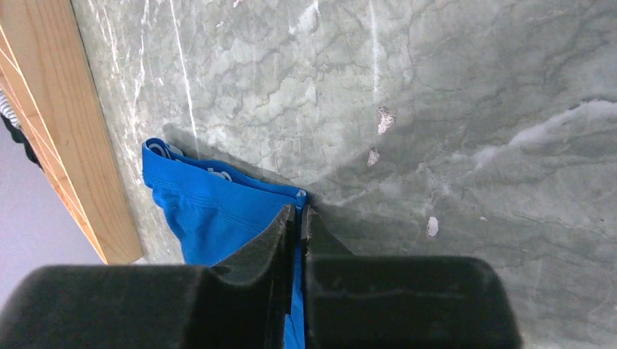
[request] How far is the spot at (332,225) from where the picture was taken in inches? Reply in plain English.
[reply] Relative to the camera, the spot at (332,225) sits at a depth of 5.8 inches.
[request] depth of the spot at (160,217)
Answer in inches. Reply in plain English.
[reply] Looking through the camera, the spot at (160,217) is about 13.6 inches away.
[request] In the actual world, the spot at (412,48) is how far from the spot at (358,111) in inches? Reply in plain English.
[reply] The actual distance between the spot at (412,48) and the spot at (358,111) is close to 1.1 inches.
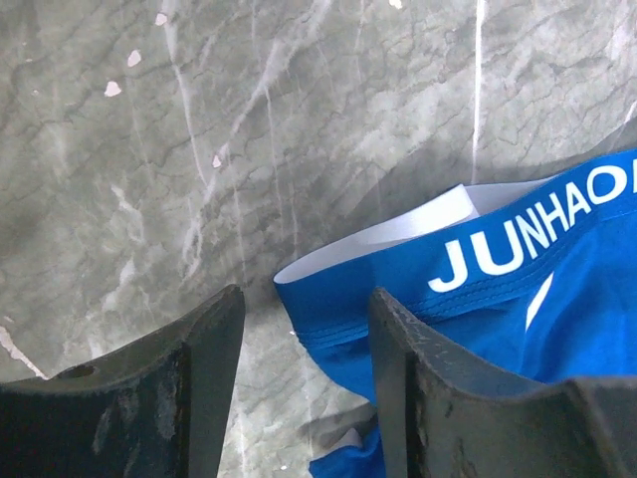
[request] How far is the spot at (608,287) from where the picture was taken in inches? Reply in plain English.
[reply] Relative to the camera, the spot at (608,287) sits at a depth of 7.3 inches.
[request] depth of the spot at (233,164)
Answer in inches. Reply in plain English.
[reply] Looking through the camera, the spot at (233,164) is about 5.5 inches away.
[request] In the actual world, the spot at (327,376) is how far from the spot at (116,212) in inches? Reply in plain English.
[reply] The actual distance between the spot at (327,376) and the spot at (116,212) is close to 4.0 inches.
